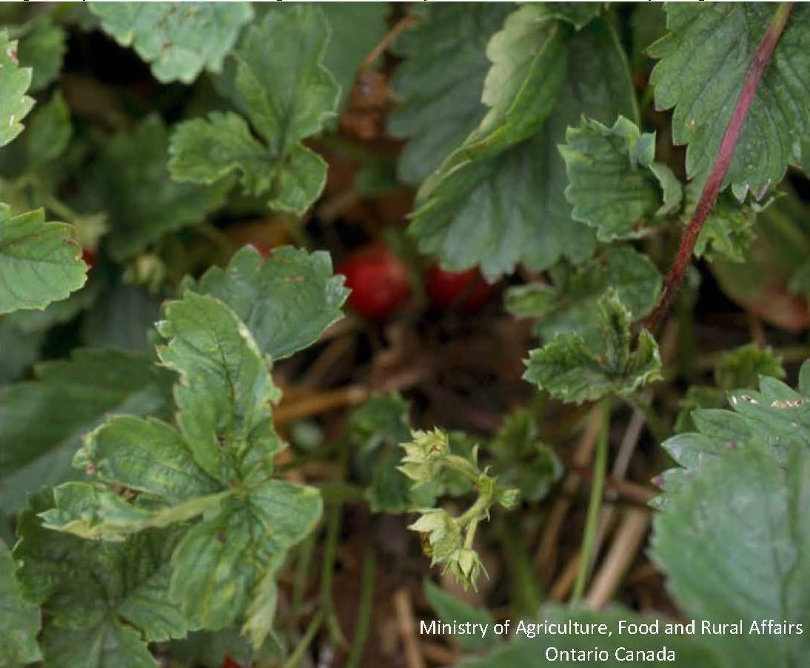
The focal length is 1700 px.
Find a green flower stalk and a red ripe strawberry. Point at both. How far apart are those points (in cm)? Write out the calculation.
Green flower stalk: at (440, 521), depth ≈ 39.2 cm
Red ripe strawberry: at (376, 281), depth ≈ 54.7 cm
Offset in the image plane ≈ 6.3 cm
Depth offset = 54.7 - 39.2 = 15.5 cm
Distance = sqrt(offset in the image plane^2 + depth offset^2) = sqrt(6.3^2 + 15.5^2) = 16.7 cm
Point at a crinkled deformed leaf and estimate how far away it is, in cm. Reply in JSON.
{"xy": [201, 473], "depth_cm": 39.0}
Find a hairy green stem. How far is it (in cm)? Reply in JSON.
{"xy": [594, 506], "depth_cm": 45.1}
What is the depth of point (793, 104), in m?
0.411
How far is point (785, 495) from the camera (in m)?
0.353
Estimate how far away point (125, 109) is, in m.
0.558
